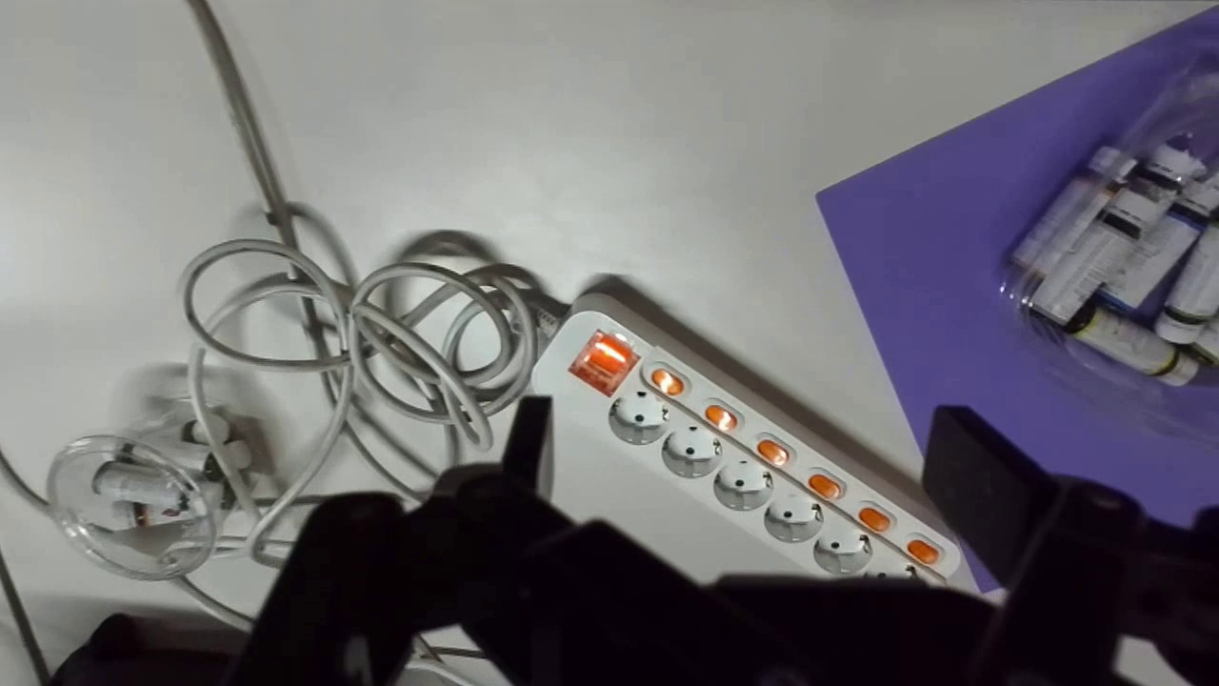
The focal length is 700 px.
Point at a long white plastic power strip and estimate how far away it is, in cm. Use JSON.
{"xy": [688, 422], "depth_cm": 45.2}
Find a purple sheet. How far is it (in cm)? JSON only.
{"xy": [929, 215], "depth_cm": 42.2}
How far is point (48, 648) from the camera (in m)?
0.655
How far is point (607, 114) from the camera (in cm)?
41.9
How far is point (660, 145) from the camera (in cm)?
42.3
